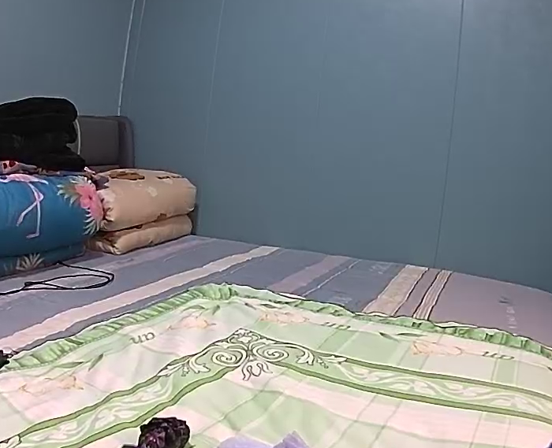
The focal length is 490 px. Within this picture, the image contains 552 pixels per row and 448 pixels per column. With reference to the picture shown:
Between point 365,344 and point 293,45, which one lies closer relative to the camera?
point 365,344

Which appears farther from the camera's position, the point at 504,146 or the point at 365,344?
the point at 504,146

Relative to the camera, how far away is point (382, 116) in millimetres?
1999

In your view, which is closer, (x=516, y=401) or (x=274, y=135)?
(x=516, y=401)

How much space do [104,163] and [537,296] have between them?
223.1cm

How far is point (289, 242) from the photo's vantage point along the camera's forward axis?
226.1cm

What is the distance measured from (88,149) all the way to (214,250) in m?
0.999

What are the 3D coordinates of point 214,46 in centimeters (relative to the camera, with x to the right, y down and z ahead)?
(-33.5, -93.3, 240.4)

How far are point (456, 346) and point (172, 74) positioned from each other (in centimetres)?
217.4

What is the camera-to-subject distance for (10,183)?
148.3 cm

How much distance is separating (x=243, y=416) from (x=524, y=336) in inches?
31.86

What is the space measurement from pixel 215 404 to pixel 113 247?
1.387 m

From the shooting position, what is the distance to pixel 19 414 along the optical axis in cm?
60.2

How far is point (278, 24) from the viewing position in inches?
87.22

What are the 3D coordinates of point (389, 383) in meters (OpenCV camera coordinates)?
(0.188, 0.265, 0.761)

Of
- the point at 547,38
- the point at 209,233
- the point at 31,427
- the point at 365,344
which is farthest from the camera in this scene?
the point at 209,233

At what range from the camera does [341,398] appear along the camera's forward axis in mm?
720

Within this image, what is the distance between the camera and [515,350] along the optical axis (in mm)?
876

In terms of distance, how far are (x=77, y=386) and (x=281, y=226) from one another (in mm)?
1605

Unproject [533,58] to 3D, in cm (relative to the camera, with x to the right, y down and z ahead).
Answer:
(98.3, -70.8, 166.7)

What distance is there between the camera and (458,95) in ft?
6.010

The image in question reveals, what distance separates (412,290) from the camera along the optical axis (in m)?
1.547

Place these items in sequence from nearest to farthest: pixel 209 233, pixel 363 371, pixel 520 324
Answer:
pixel 363 371 < pixel 520 324 < pixel 209 233
